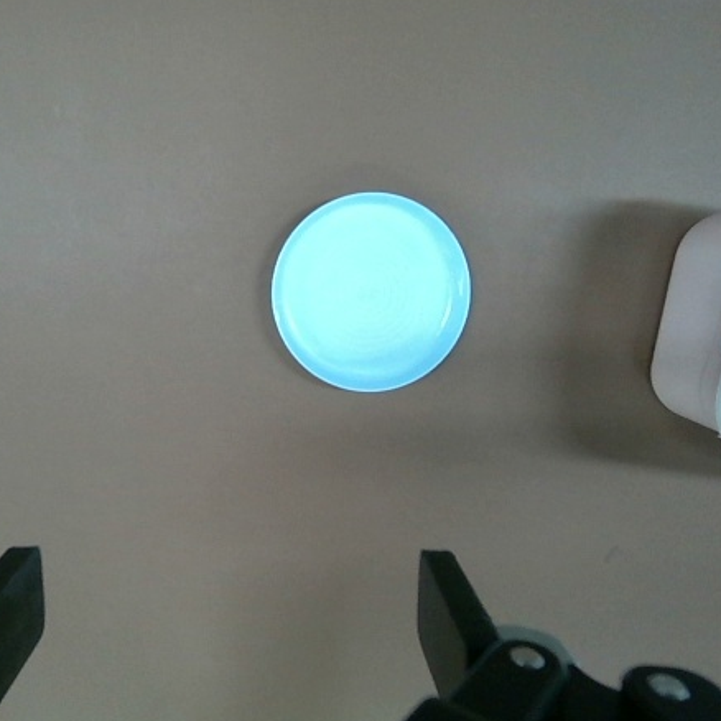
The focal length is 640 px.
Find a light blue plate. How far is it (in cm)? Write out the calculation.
Pixel: (372, 272)
Edges: (272, 292), (469, 292)
Apparent size = 469 - 272 = 197 px
Real size ≈ 18.5 cm
Depth = focal length * real size / apparent size = 640 * 18.5 / 197 = 60.1 cm
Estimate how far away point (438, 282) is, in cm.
60.5
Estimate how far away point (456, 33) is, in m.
0.588
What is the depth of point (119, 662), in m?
0.652
